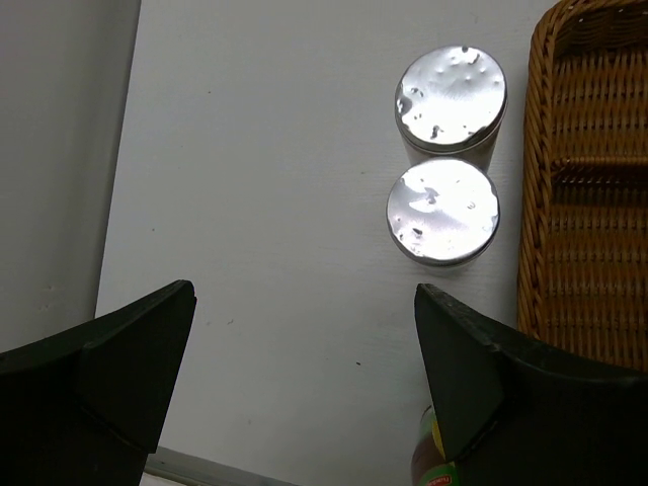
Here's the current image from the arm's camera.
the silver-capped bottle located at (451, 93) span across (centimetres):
6
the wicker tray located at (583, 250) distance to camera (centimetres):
31
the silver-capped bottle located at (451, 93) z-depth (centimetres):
21
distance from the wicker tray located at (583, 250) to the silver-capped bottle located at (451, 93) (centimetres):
19
